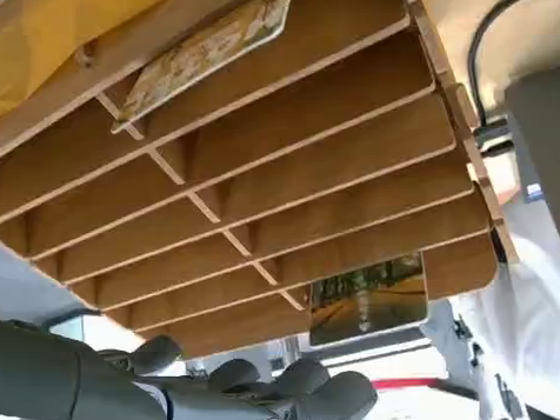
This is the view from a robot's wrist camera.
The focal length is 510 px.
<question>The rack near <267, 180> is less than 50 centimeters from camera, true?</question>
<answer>yes</answer>
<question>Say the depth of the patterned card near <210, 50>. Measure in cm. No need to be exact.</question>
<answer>13 centimeters</answer>
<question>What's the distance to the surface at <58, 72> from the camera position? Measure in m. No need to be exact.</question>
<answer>0.18 meters</answer>
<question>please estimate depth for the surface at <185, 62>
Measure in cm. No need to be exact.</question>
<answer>14 centimeters</answer>
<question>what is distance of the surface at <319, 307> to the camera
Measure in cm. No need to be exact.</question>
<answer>23 centimeters</answer>
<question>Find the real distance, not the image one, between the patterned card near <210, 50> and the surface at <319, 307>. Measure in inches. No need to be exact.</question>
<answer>5 inches</answer>
